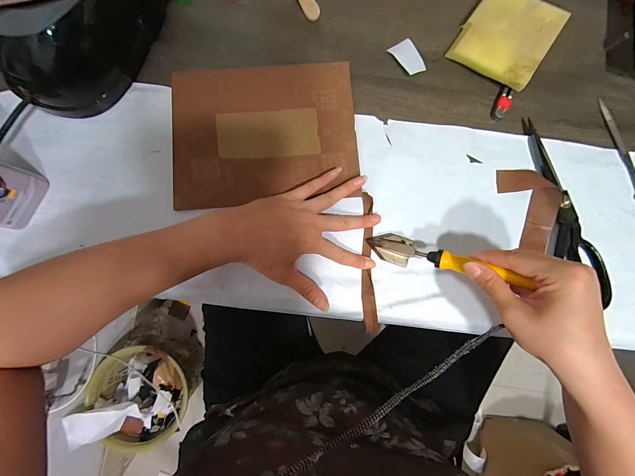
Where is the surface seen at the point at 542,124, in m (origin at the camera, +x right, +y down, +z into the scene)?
(0.303, -0.153, 0.383)

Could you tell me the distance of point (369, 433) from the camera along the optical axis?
30.1 centimetres

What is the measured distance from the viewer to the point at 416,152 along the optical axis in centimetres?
36.9

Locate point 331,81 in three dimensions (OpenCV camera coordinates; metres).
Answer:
(0.019, -0.209, 0.379)

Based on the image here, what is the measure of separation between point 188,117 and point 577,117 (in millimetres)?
517

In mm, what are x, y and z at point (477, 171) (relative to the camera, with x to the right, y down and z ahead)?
(207, -85, 368)

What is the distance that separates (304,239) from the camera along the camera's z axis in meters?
0.306

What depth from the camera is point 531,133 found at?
1.222ft

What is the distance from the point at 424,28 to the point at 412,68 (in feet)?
0.229

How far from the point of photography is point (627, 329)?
13.97 inches

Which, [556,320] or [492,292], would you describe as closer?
[556,320]

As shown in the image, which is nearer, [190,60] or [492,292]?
[492,292]

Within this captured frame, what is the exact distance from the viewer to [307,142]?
36.6 centimetres

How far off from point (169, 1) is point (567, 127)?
0.563 meters

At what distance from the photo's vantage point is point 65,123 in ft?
1.174

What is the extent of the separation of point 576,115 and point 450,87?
0.175 meters

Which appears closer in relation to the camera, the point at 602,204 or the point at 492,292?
the point at 492,292

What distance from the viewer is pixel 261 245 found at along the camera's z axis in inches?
11.11

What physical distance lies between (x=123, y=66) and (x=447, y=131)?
16.84 inches

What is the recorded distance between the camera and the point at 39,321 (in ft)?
0.714

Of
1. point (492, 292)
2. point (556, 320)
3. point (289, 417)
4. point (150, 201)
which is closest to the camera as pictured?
point (556, 320)

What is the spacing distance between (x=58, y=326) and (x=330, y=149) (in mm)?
319

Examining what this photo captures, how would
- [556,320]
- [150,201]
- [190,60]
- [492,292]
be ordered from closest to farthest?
[556,320] < [492,292] < [150,201] < [190,60]
